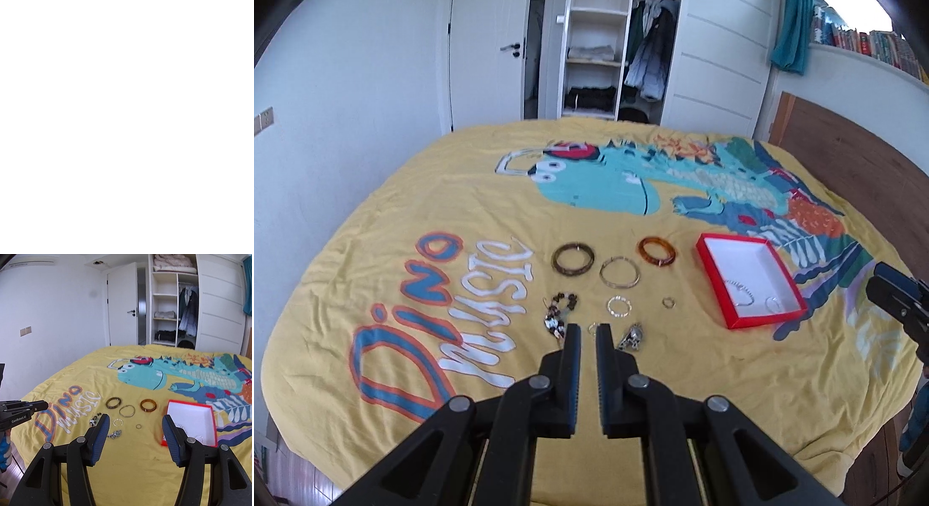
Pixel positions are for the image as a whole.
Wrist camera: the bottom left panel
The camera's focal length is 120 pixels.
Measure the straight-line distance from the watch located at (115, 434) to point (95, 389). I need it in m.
Around 0.31 m, point to point.
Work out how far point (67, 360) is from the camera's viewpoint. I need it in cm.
Somewhere near 177 cm.
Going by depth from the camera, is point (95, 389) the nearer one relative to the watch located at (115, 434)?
Nope.
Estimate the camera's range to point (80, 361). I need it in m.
The camera is 1.10 m from point (80, 361).
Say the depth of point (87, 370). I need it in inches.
About 35 in from the camera.
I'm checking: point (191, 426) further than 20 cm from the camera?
Yep.
